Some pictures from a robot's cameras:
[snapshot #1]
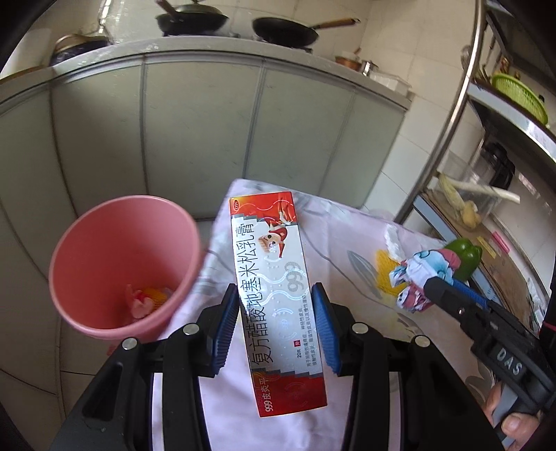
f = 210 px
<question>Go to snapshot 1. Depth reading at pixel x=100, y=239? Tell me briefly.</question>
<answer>Somewhere near 26.1 cm.</answer>
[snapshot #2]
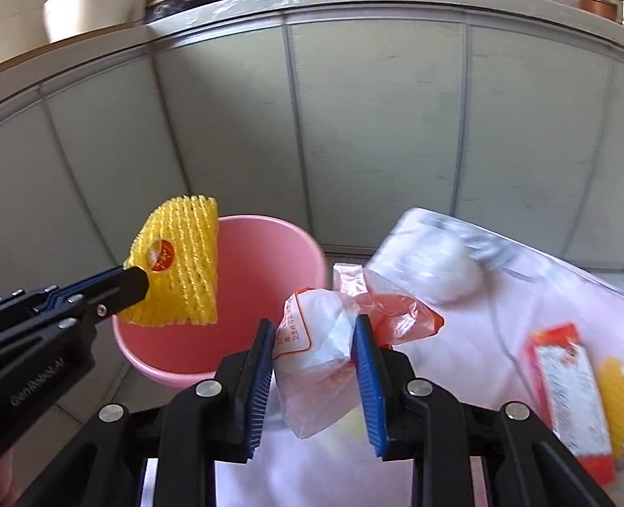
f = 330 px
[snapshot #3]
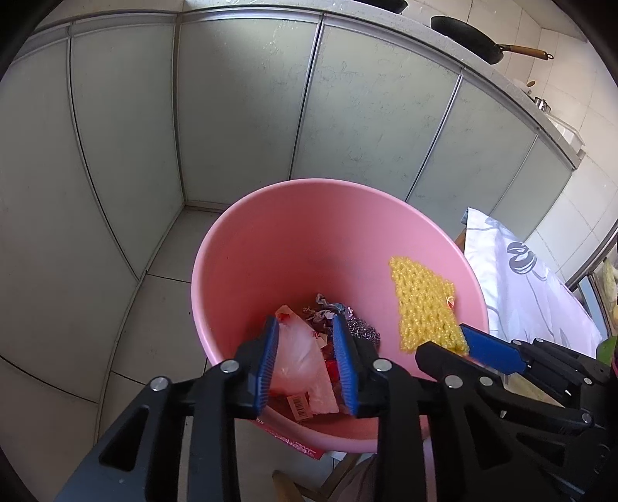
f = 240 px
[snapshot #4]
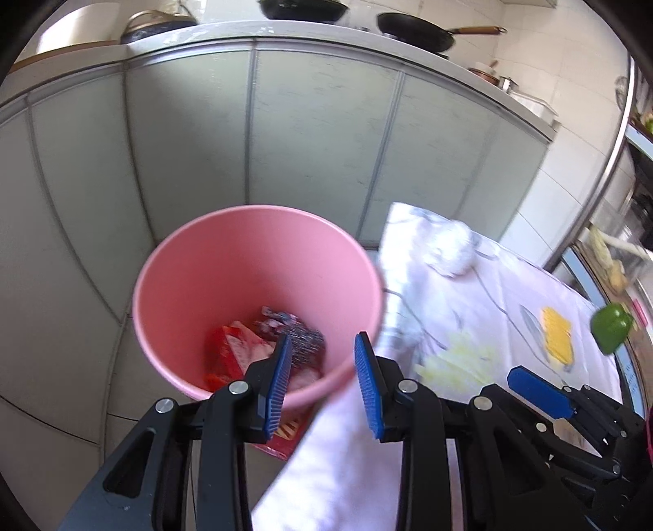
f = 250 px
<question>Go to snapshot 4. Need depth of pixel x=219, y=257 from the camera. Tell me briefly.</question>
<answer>Approximately 28.8 cm.</answer>
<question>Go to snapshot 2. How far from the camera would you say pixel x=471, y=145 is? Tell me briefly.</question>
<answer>Looks like 68.0 cm.</answer>
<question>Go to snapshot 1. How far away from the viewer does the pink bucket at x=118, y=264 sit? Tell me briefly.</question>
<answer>About 31.1 cm.</answer>
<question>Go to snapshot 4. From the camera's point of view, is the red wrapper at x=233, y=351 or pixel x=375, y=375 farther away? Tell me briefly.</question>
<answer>The red wrapper at x=233, y=351 is farther.</answer>
